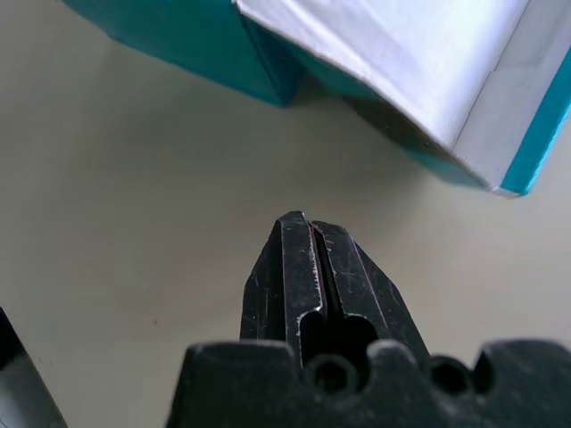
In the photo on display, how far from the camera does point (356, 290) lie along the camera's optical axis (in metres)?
0.066

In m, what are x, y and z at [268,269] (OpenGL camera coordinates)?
(-0.003, -0.011, -0.073)

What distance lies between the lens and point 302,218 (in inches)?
3.39

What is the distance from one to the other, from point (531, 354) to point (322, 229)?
0.146 ft

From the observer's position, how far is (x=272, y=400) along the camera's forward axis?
0.045m

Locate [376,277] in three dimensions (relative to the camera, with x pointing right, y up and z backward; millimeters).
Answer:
(19, -13, -71)

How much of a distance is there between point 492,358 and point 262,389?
0.033 m

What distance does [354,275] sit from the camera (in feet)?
0.227

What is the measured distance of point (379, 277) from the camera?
0.235ft

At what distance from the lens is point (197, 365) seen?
49 millimetres

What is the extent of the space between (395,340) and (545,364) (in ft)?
0.068

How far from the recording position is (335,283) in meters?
0.067

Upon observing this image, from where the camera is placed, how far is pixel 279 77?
0.501 ft

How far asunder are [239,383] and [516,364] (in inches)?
1.54

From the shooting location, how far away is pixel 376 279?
7.1 cm

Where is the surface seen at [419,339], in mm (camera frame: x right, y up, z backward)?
(24, -22, -61)
